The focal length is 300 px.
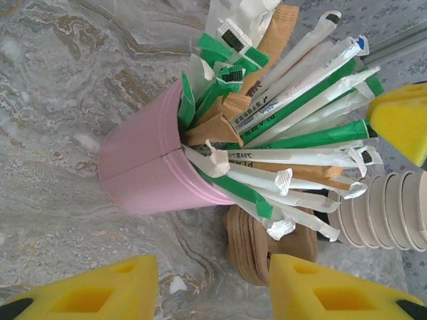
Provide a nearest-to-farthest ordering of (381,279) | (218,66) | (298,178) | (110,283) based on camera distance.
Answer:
(110,283) → (218,66) → (298,178) → (381,279)

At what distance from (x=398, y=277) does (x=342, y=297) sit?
72.1cm

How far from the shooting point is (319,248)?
49.6 cm

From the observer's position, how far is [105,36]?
0.331 metres

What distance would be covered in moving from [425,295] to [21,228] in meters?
0.840

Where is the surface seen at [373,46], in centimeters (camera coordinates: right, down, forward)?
(41.2, -29.4, 76.4)

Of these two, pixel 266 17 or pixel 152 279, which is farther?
pixel 266 17

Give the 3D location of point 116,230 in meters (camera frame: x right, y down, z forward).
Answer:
(-0.098, 0.071, 0.297)

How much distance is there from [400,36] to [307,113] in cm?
70.7

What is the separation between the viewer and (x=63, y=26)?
0.303m

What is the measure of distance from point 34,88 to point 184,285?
10.10 inches

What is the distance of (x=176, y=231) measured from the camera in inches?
13.35

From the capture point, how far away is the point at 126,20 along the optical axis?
351 mm

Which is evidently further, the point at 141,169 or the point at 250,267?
the point at 250,267

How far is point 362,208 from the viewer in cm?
33.3

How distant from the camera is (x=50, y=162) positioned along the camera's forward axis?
27.3cm

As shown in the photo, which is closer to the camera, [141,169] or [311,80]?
[311,80]

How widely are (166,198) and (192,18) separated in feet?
0.973

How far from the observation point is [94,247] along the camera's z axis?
0.282 meters

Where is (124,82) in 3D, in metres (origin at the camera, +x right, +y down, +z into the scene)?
(-0.100, -0.088, 0.334)

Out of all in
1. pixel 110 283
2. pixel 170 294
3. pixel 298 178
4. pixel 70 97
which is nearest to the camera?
pixel 110 283

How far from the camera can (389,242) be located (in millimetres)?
325

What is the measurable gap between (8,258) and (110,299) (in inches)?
9.27
